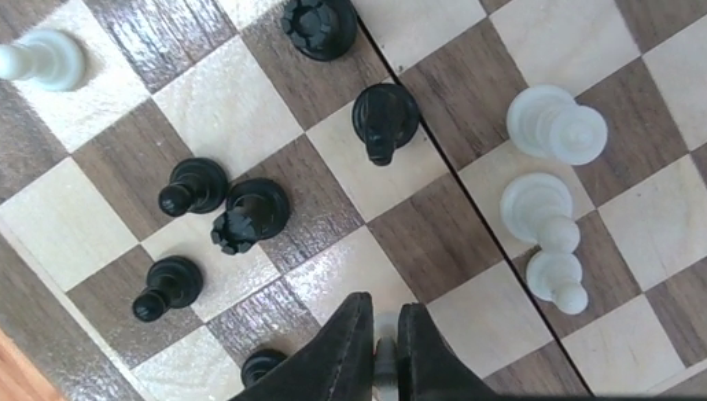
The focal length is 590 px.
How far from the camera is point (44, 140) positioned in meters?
0.174

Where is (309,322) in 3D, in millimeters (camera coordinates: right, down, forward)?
(-13, 37, 179)

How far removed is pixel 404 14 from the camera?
15.6 cm

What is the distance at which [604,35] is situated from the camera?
152mm

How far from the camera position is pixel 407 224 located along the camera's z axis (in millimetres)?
169

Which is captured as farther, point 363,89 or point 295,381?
point 363,89

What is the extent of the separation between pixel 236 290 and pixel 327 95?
0.064 m

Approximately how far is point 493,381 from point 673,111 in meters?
0.095

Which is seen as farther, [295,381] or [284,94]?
[284,94]

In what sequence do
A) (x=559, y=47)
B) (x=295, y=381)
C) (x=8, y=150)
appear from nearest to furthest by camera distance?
(x=295, y=381) → (x=559, y=47) → (x=8, y=150)

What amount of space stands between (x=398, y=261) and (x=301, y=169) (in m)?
0.038

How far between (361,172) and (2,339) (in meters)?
0.150

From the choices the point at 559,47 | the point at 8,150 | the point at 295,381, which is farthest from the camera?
the point at 8,150

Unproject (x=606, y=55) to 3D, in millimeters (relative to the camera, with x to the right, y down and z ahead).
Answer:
(67, -38, 153)

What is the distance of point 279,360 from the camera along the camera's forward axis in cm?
17.8

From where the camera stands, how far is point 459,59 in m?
0.157

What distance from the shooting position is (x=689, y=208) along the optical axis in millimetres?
160

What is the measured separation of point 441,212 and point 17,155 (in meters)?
0.120

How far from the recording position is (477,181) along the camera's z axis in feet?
0.538

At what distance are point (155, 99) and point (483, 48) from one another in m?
0.089

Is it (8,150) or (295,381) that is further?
(8,150)

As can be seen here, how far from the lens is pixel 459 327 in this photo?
0.175 m

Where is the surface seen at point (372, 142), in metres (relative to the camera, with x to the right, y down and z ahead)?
(0.005, -0.013, 0.135)
